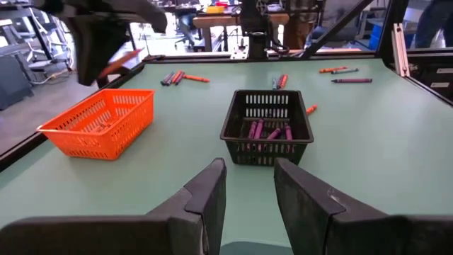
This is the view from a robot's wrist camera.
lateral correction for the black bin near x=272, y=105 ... Right
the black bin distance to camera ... 41.1 cm
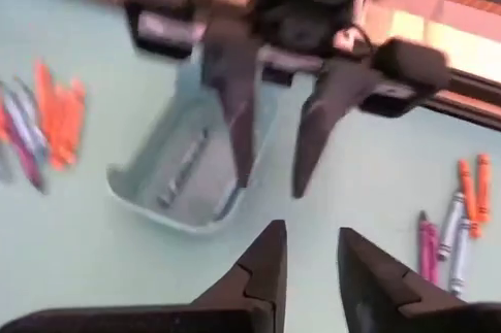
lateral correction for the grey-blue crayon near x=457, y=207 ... Right
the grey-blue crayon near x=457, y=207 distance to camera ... 33.9 cm
